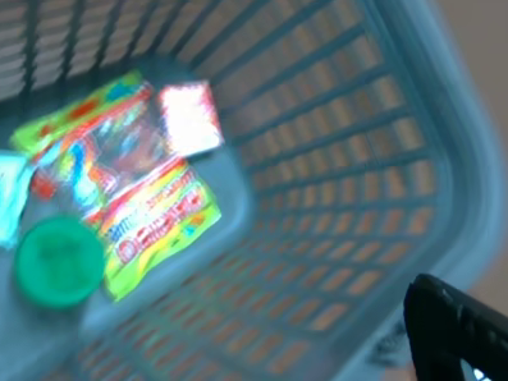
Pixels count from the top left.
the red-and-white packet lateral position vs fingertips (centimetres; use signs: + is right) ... -2
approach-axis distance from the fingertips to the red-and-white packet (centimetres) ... 36
